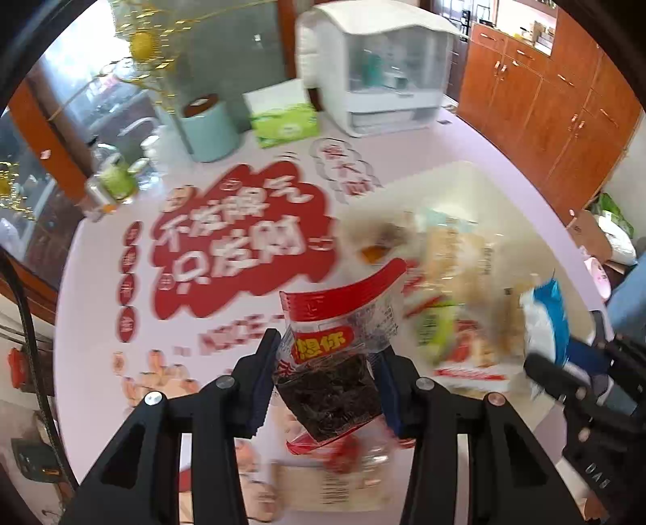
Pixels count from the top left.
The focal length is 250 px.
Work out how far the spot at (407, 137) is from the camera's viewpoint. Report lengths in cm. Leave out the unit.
44.6

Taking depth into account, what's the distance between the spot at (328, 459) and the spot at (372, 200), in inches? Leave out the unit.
11.3

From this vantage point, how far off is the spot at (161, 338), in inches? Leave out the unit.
11.5

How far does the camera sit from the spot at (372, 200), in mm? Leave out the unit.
267

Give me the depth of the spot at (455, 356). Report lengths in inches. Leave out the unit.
8.0

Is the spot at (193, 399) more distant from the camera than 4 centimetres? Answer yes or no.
yes

